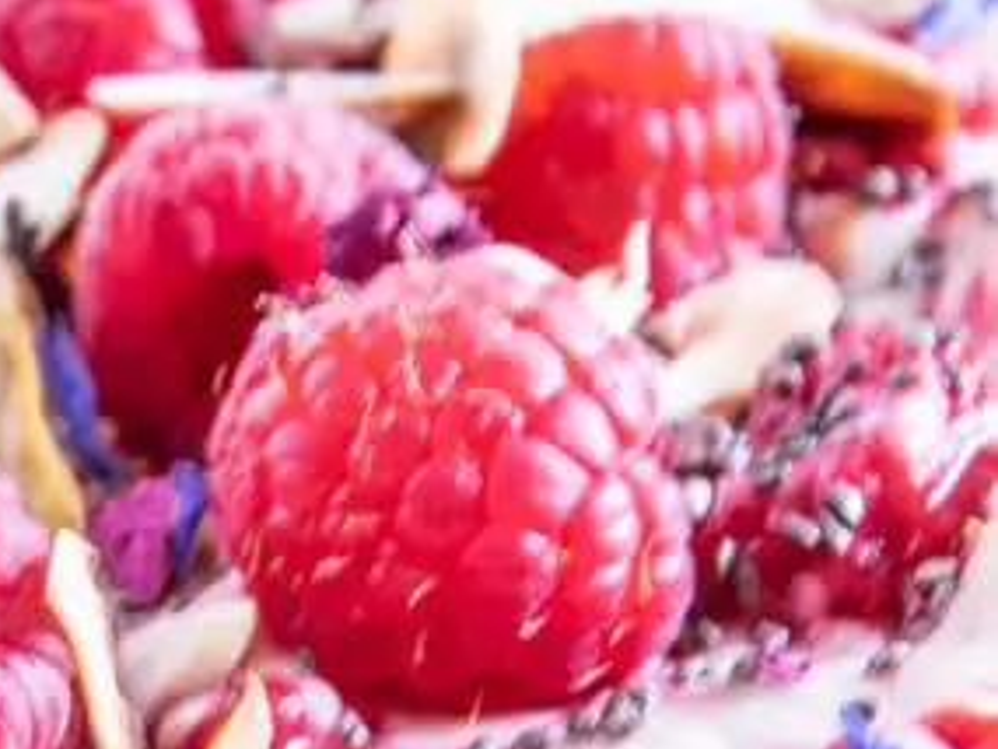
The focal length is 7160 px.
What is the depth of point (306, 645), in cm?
27.4
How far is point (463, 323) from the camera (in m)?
0.272
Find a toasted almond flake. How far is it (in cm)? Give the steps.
Pixel: (267, 89)
Opposite edges: (85, 99), (453, 89)
Size in the image = √((453 − 85)² + (99 − 89)²) = 368 px
Physical size ≈ 1.6 cm
Distance = focal length × physical size ÷ size in the image = 7160 × 1.6 ÷ 368 = 31.1 cm
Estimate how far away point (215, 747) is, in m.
0.268
